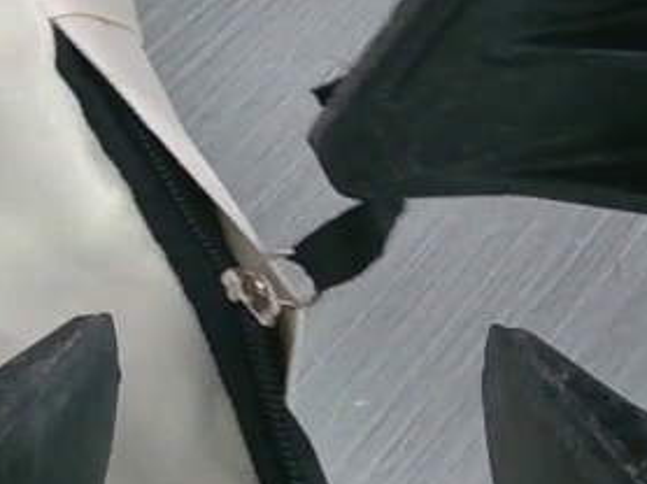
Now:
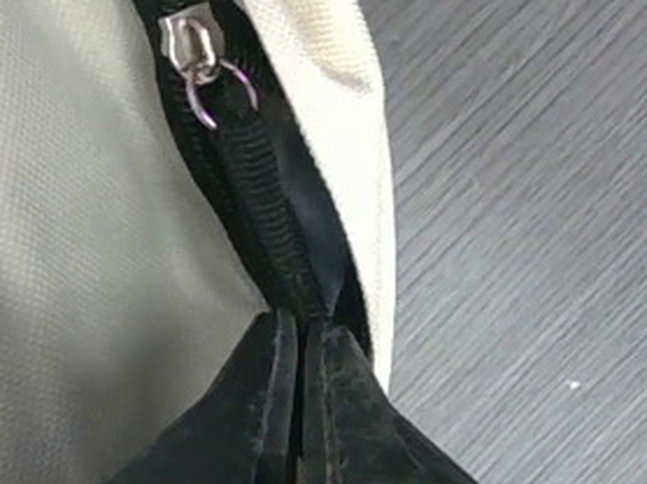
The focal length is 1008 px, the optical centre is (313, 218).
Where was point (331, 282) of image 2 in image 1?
moved
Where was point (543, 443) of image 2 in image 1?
hidden
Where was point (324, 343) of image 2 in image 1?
on the gripper
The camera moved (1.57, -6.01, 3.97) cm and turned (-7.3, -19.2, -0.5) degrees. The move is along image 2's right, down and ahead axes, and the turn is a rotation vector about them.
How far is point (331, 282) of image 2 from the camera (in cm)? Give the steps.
Same point in image 1: it moved, so can't triangulate
Depth by eye ≈ 17.7 cm
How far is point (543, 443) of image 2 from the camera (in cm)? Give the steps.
Same point in image 1: hidden, so can't triangulate
Depth by eye ≈ 24.6 cm
